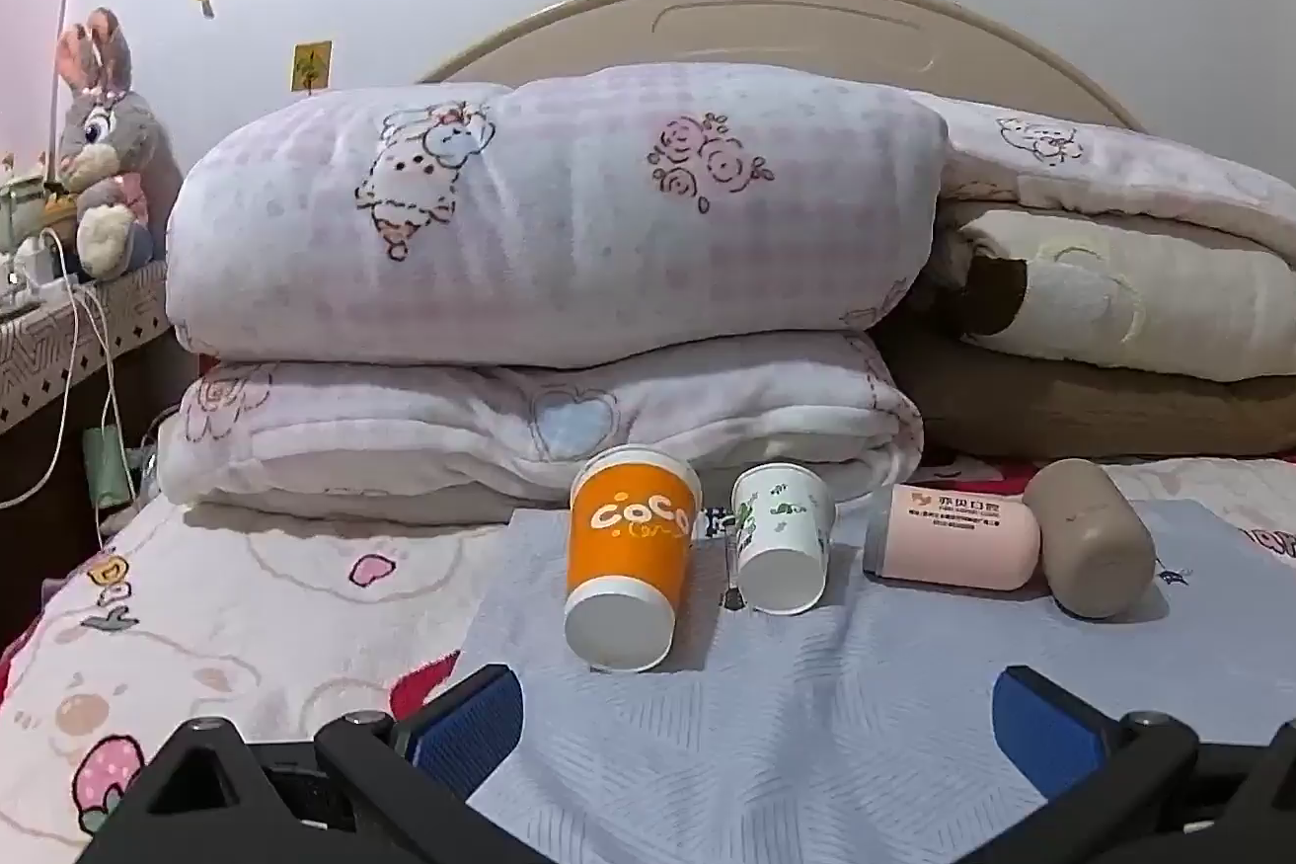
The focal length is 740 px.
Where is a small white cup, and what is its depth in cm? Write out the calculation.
Pixel: (781, 503)
Edges: (783, 462), (783, 614)
Size in the image = 614 - 462 = 152 px
Actual size ≈ 9.8 cm
Distance from the camera = focal length · actual size / size in the image = 740 · 9.8 / 152 = 47.7 cm
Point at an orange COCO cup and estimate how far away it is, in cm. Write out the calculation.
Pixel: (633, 499)
Edges: (568, 546), (685, 570)
Size in the image = √((685 - 568)² + (570 - 546)²) = 119 px
Actual size ≈ 6.9 cm
Distance from the camera = focal length · actual size / size in the image = 740 · 6.9 / 119 = 42.9 cm
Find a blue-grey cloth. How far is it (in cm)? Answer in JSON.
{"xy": [830, 739], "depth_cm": 35.0}
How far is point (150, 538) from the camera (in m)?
0.469
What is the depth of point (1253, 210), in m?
0.627
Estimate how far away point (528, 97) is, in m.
0.476
